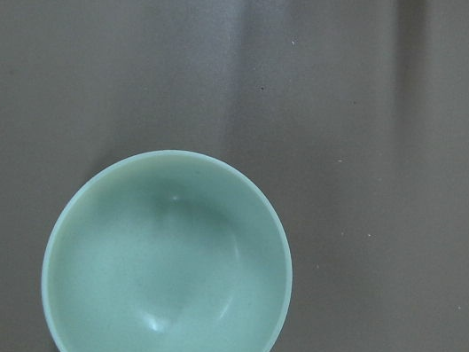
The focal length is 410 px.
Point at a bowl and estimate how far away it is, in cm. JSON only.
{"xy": [167, 268], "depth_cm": 27.3}
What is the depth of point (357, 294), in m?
0.279
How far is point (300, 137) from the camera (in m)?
0.298
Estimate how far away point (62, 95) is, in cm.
29.6
